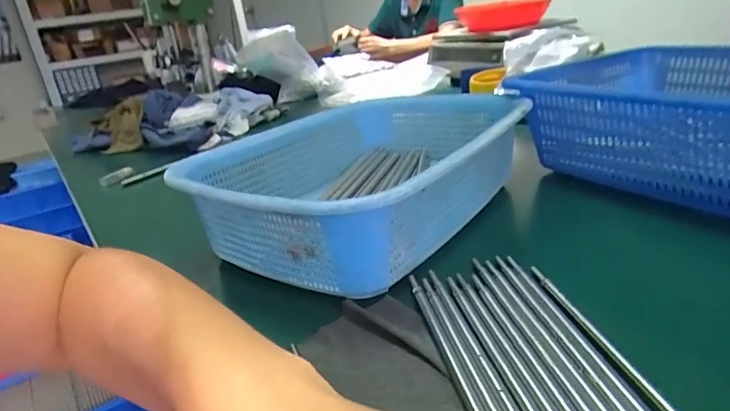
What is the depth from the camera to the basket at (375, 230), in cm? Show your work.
Edges: (200, 219), (530, 106)
True size across the line of sight ≈ 34.1 cm
Size in the image = √((530 - 200)² + (219 - 106)²) = 349 px
Focal length ≈ 500 px
Distance = focal length · true size / size in the image = 500 · 34.1 / 349 = 48.9 cm
